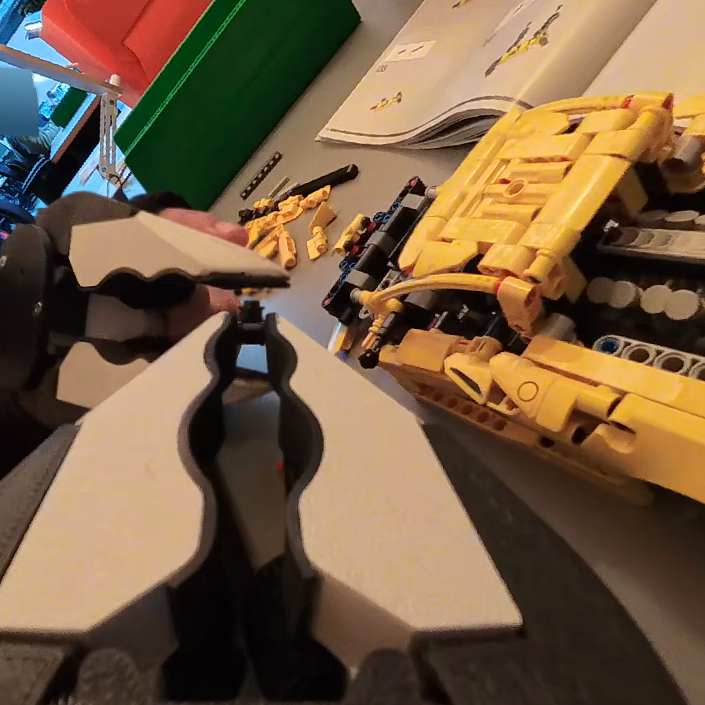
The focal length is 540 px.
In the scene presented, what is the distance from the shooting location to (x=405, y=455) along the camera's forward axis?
9.1cm

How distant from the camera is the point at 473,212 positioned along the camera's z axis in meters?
0.189

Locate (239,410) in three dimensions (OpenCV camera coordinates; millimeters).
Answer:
(-77, 37, 335)

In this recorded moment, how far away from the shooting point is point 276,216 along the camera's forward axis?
1.476 feet

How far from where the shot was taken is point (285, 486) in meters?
0.265

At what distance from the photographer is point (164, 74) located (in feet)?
2.237

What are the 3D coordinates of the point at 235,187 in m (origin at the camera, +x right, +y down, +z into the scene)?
(-0.134, -0.175, 0.570)

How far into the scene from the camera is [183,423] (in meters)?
0.090

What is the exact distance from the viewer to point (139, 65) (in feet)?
3.197

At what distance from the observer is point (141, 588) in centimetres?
6.3

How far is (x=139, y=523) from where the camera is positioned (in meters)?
0.071

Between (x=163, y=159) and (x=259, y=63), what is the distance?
0.136m

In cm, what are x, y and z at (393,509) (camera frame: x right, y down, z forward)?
(0.4, 2.3, 8.0)
